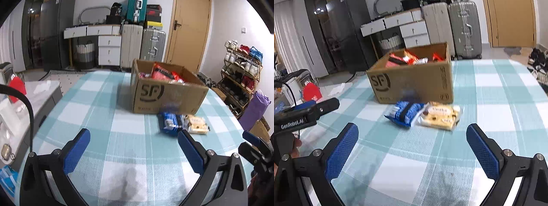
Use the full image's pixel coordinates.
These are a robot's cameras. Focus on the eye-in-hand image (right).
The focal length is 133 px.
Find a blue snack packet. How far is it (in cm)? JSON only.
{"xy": [404, 111], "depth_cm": 28.8}
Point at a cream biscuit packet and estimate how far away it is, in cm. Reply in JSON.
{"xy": [441, 114], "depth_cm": 26.4}
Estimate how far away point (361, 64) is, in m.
2.29
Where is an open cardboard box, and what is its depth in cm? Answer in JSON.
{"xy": [412, 81], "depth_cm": 30.5}
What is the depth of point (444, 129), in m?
0.24
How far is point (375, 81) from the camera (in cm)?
34.0
